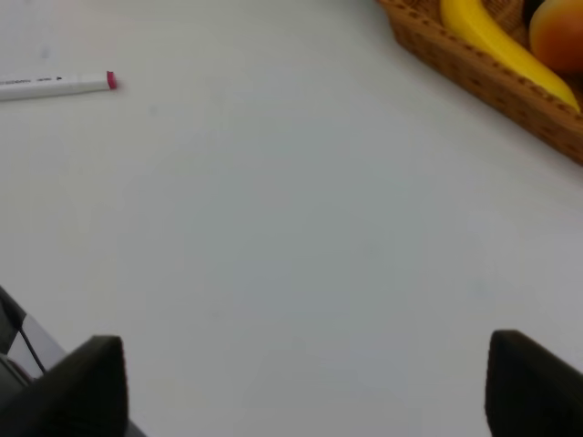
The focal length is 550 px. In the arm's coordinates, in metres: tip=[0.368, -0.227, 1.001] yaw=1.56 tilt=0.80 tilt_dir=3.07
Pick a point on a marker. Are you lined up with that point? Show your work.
Marker: pixel (55, 84)
Spot straight below the gripper: (271, 428)
Offset right in the image ≈ -0.186 m
Offset up in the image ≈ 0.277 m
Image right, in the arm's axes = (cos(yaw), sin(yaw)) = (cos(1.56), sin(1.56)) = (0.011, 1.000)
Image up, in the arm's axes = (-sin(yaw), cos(yaw)) = (-1.000, 0.011)
Move = offset right * image right + offset up * image up = -0.186 * (0.011, 1.000) + 0.277 * (-1.000, 0.011) = (-0.279, -0.183) m
Target = tip + move = (0.368, -0.227) + (-0.279, -0.183) = (0.089, -0.410) m
Length of the move = sqrt((-0.279)^2 + (-0.183)^2) = 0.334 m
Lined up (within 0.02 m)? 0.334 >= 0.02, so no
